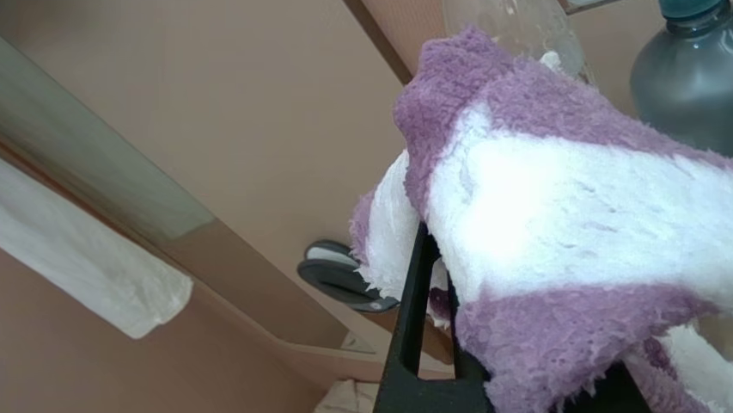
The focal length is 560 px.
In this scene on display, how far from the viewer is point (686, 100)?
0.752 ft

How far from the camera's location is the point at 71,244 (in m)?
0.790

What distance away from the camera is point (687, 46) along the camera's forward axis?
225mm

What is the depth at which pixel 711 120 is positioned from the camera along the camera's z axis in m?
0.227

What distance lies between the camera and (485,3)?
0.248m

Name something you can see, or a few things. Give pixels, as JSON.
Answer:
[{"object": "towel", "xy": [592, 220]}]

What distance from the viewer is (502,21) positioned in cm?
24.9

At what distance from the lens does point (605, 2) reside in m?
0.333

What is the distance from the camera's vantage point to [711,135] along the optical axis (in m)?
0.231
